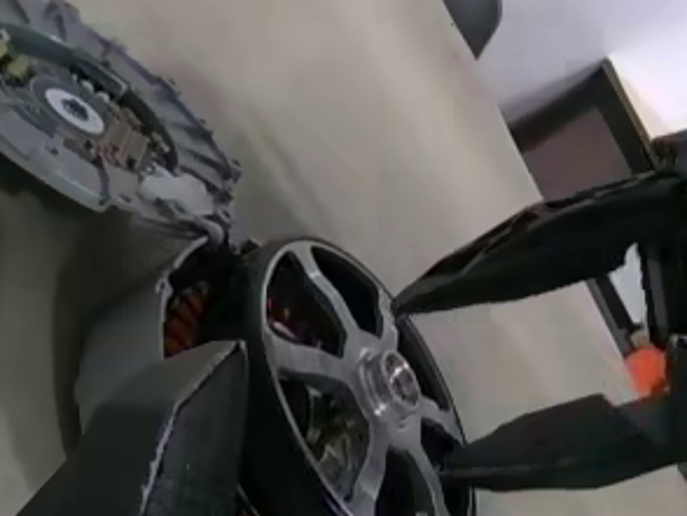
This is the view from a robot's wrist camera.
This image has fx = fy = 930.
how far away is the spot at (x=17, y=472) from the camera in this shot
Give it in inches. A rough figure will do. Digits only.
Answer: 7
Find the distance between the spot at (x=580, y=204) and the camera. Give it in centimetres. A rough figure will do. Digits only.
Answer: 21
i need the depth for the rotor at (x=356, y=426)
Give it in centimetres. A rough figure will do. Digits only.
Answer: 20
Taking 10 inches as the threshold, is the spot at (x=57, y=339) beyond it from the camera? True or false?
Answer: false
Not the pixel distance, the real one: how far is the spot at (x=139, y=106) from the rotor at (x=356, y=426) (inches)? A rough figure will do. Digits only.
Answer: 4
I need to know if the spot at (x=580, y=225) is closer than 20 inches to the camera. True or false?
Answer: true
